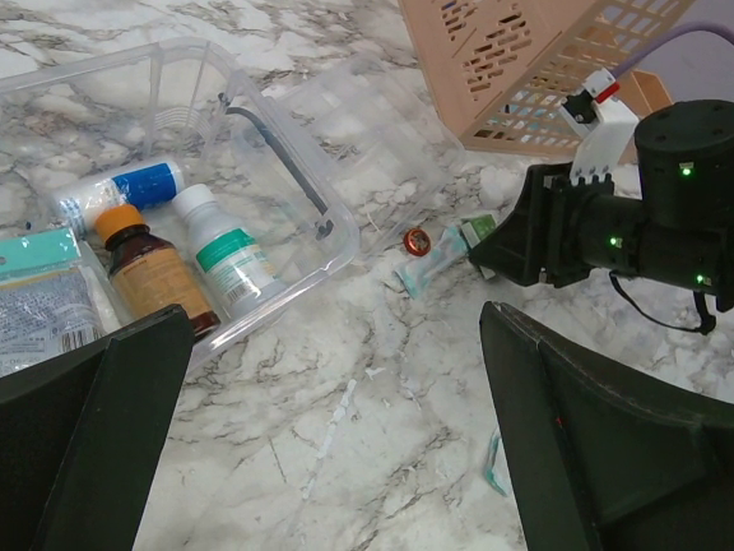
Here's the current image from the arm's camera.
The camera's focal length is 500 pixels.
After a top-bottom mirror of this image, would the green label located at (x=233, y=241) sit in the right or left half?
left
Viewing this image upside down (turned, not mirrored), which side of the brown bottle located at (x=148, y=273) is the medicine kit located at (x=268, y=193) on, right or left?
left
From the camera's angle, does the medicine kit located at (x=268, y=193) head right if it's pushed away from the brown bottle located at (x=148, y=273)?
yes
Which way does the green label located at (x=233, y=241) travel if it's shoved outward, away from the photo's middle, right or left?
left
